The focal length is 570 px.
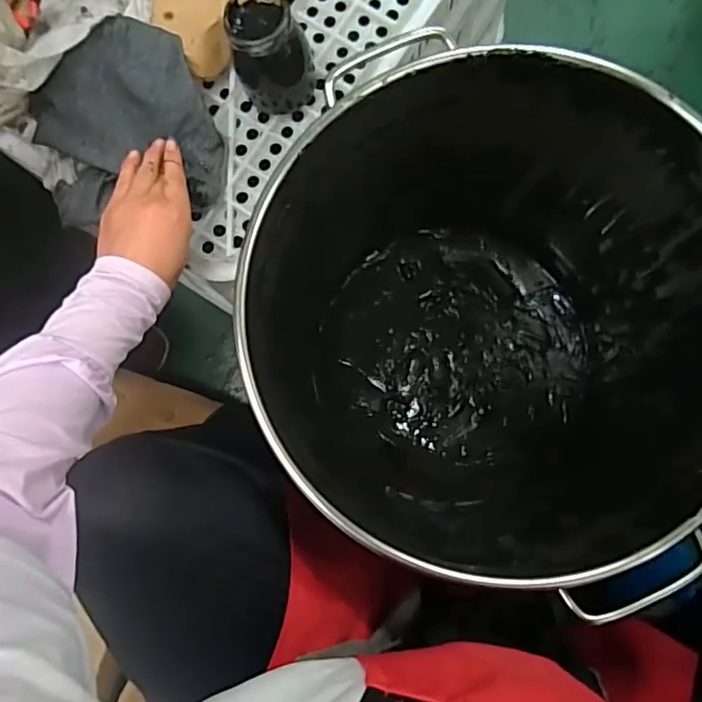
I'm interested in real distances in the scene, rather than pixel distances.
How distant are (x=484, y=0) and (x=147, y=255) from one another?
21.02 inches

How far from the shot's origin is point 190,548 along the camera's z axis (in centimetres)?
39.8

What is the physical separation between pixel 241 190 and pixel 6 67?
0.20m

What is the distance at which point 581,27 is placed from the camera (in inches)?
34.23

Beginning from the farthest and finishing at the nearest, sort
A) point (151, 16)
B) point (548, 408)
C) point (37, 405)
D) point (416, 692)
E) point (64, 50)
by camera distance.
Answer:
1. point (548, 408)
2. point (151, 16)
3. point (64, 50)
4. point (37, 405)
5. point (416, 692)

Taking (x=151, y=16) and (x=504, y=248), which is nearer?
(x=151, y=16)

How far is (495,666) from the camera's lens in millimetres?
291

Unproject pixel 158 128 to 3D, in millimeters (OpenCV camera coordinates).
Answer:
(-172, -198, 532)

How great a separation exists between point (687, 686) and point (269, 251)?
50.4 centimetres

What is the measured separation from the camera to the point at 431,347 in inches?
31.43

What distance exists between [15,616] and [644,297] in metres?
0.61

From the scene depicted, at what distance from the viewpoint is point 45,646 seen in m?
0.24

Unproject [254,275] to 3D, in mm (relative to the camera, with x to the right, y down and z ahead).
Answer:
(-76, -59, 464)

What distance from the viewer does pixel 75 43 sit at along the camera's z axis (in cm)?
49.6

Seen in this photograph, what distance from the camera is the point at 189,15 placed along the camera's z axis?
0.56m

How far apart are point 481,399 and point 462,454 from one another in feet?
0.26

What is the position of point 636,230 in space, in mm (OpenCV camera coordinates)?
(289, -120, 581)

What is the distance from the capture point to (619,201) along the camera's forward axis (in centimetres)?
57.6

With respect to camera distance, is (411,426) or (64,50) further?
(411,426)

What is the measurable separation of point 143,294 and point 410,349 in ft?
1.36

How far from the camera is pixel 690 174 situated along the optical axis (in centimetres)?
48.0

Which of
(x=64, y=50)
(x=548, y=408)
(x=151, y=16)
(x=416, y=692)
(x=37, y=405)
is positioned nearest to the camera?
(x=416, y=692)
